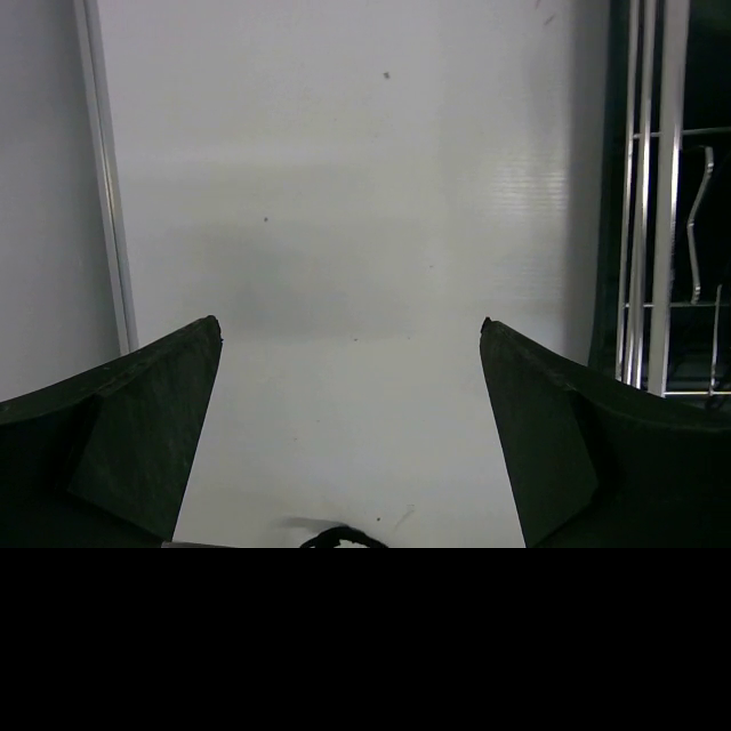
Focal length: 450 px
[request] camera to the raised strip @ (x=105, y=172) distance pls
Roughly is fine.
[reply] 40 cm
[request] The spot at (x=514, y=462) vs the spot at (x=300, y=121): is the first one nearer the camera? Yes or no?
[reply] Yes
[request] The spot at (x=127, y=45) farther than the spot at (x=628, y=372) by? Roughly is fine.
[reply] 9 cm
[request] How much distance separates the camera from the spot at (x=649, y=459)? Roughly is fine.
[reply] 6 cm
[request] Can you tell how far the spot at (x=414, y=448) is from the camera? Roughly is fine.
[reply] 39 cm
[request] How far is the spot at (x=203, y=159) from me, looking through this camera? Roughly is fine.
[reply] 38 cm
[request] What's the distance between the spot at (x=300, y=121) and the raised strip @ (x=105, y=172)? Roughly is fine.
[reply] 19 cm
